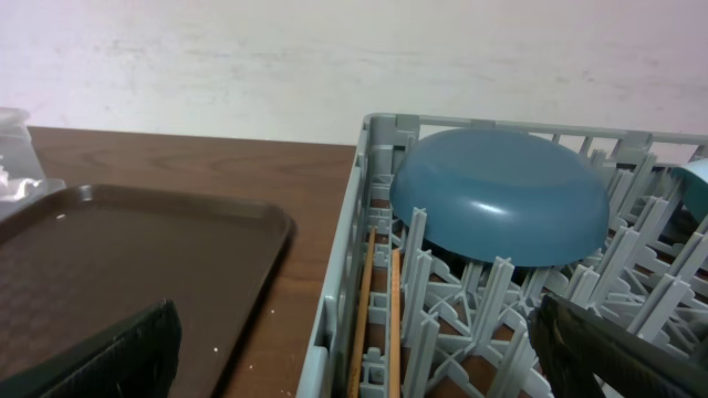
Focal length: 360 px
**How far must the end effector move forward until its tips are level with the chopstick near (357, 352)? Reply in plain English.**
In the pointing direction, the distance still to close between the jaws and the chopstick near (357, 352) is 11.2cm.

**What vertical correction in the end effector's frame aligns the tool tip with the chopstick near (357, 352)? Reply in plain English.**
The gripper's vertical error to the chopstick near (357, 352), expressed in its own frame, is 13.2cm down.

